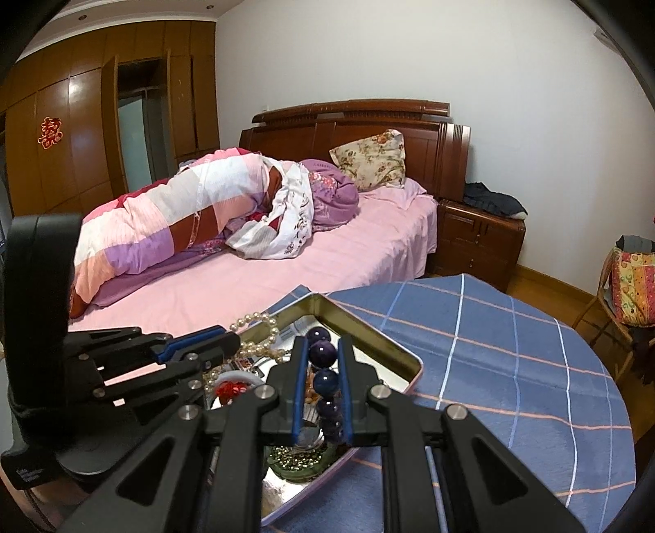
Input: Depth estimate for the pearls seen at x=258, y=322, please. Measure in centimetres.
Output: 18.3
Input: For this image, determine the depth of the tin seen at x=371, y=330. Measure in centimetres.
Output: 24.5
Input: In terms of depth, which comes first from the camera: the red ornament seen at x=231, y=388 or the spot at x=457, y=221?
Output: red ornament seen at x=231, y=388
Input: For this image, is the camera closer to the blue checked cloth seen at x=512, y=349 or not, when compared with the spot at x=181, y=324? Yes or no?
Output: Yes
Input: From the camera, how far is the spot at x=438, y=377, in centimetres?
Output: 23.2
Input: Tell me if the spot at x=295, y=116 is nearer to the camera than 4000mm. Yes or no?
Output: Yes
